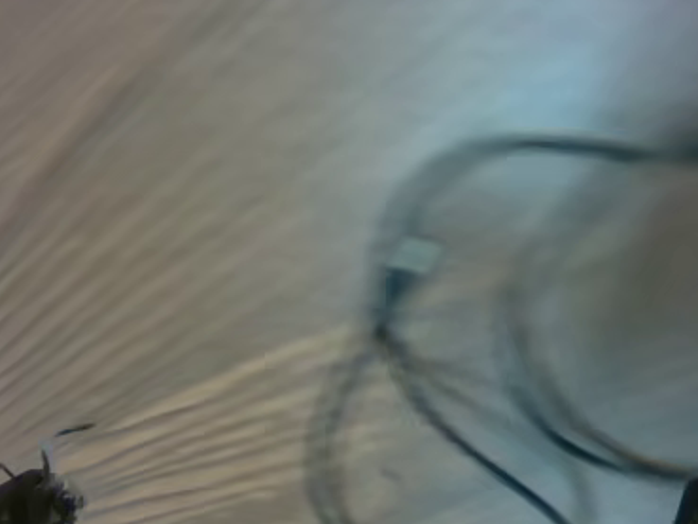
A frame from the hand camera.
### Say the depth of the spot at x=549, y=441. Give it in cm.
Close to 20.5 centimeters.

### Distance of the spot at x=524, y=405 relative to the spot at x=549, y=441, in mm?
About 15 millimeters, straight-line.

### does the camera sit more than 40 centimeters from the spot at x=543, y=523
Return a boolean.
false

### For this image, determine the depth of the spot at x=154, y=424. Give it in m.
I'd estimate 0.271 meters.

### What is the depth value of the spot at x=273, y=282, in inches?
It's 9.2 inches away.

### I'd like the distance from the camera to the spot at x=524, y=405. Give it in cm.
20.5 centimeters from the camera.

